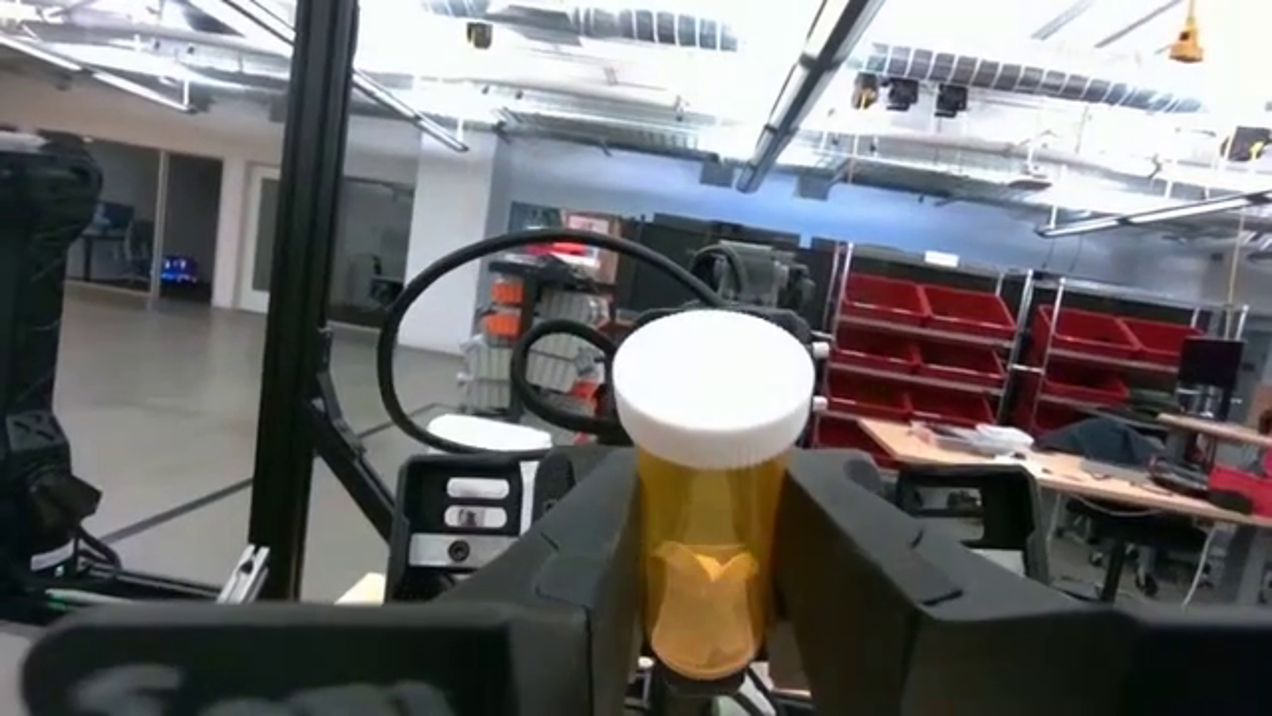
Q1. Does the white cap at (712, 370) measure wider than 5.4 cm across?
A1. no

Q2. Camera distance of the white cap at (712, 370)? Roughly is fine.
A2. 3 in from the camera.

